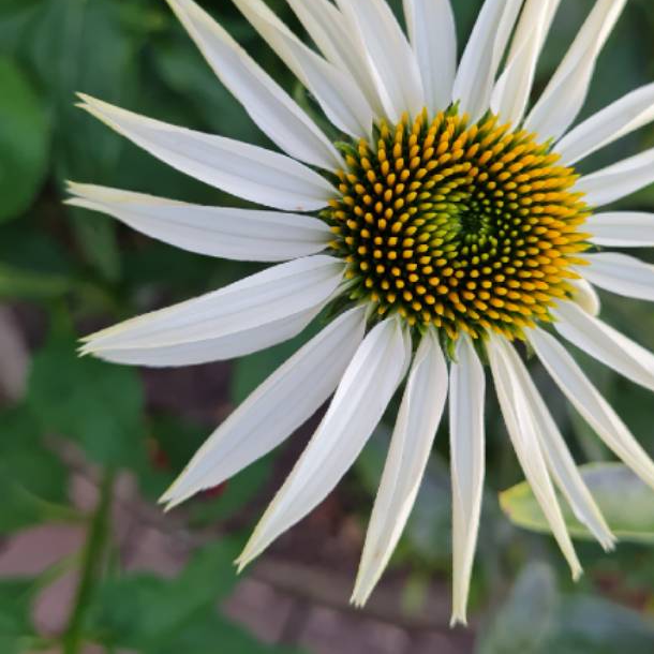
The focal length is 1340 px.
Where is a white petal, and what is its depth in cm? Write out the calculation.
Location: (464, 465)
Opposite edges: (464, 624), (466, 339)
Apparent size = sqrt((466 - 464)^2 + (624 - 339)^2) = 285 px
Physical size ≈ 3.4 cm
Distance from the camera = focal length * physical size / apparent size = 1340 * 3.4 / 285 = 16.0 cm
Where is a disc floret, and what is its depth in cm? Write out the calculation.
Location: (458, 224)
Opposite edges: (340, 190), (580, 261)
Apparent size = sqrt((580 - 340)^2 + (261 - 190)^2) = 250 px
Physical size ≈ 3.2 cm
Distance from the camera = focal length * physical size / apparent size = 1340 * 3.2 / 250 = 17.2 cm
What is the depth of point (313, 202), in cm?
16.2
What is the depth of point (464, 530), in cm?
15.1
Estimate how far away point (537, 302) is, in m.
0.17
